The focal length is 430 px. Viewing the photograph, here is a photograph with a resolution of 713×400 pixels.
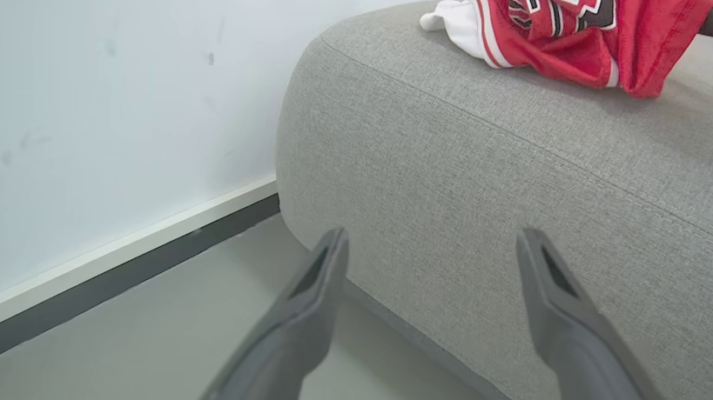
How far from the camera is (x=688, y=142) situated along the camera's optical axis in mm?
263

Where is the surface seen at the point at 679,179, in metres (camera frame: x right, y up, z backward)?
(0.213, 0.015, -0.246)

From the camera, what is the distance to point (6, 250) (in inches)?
17.02

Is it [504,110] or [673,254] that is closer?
[673,254]

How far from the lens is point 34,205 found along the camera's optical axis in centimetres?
43.3

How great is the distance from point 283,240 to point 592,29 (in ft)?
1.53

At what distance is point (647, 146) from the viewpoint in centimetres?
26.4

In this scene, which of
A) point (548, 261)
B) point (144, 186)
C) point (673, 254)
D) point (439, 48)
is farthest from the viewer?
point (144, 186)

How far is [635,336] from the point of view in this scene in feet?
0.82

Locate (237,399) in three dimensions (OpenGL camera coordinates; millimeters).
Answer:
(-19, -32, -69)

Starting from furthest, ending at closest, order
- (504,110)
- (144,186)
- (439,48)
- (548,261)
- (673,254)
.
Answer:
1. (144,186)
2. (439,48)
3. (504,110)
4. (673,254)
5. (548,261)

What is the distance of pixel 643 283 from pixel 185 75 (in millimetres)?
468

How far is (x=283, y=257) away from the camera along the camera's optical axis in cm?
59.9

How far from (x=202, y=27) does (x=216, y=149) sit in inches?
5.51

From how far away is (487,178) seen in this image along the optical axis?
0.30 meters

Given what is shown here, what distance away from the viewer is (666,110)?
288 millimetres

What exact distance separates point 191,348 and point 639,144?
1.580 feet

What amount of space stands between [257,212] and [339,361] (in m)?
0.25

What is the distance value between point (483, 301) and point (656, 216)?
14.2 cm

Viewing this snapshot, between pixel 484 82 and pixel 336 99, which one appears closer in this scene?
pixel 484 82

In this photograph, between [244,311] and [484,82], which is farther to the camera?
[244,311]

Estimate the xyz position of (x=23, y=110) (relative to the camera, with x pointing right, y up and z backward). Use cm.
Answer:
(-27.4, 7.4, -39.4)

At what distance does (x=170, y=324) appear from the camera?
509mm
